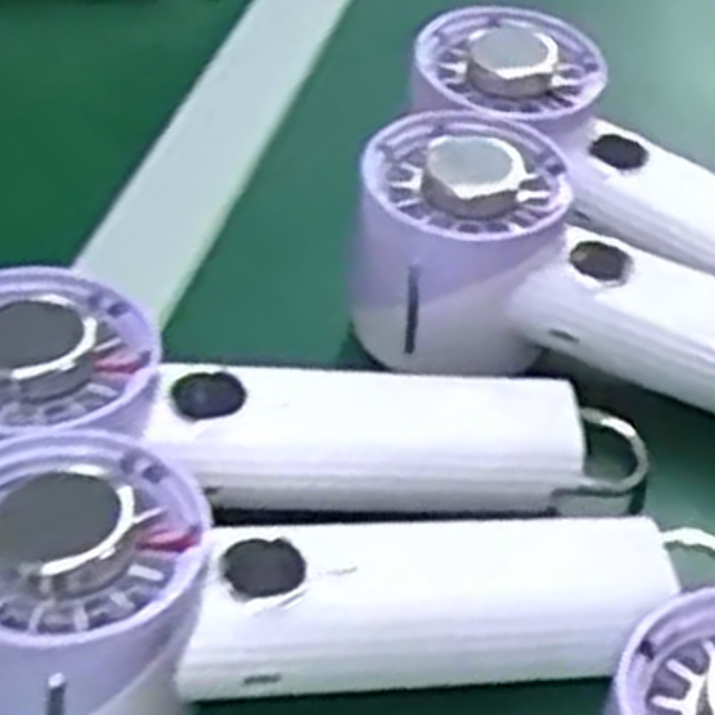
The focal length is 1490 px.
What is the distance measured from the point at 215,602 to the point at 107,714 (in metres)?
0.033

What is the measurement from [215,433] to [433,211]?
0.322ft

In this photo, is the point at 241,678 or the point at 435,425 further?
the point at 435,425

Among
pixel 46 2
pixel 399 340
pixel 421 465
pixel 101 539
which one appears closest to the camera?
pixel 101 539

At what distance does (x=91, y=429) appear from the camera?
0.369 meters

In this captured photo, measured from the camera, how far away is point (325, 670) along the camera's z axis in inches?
13.97

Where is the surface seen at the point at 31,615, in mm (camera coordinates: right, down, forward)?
(-69, 55, 328)

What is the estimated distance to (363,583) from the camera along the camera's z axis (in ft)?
1.191

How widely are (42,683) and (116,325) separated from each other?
0.109 meters

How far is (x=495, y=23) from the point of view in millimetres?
503

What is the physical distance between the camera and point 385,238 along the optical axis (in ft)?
1.451

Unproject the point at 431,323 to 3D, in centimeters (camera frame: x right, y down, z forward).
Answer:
(2.2, -1.0, 44.3)

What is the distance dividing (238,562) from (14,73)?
0.400 metres

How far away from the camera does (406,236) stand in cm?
43.5

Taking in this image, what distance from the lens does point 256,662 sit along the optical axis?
35.0 centimetres

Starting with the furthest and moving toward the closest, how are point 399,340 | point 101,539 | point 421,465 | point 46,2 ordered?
point 46,2 > point 399,340 > point 421,465 > point 101,539

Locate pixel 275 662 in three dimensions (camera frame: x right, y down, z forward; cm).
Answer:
(-1.8, 7.0, 35.1)

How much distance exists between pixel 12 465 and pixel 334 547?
0.255 ft

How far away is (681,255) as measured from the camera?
0.452 m

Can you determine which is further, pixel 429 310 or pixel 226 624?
pixel 429 310

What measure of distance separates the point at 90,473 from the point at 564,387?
0.138 meters

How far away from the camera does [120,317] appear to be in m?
0.402

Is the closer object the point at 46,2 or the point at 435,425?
the point at 435,425
